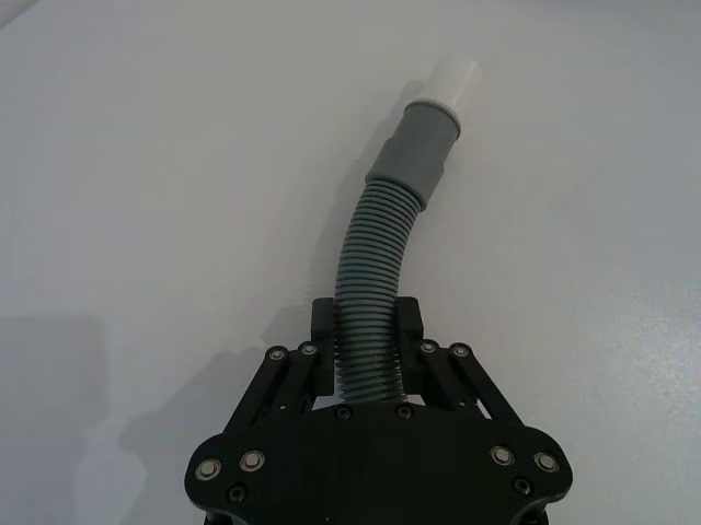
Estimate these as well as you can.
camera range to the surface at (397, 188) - 158 mm
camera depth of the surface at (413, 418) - 99 mm
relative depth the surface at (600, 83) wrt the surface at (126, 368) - 31 mm
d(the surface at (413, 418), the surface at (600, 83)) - 164 mm
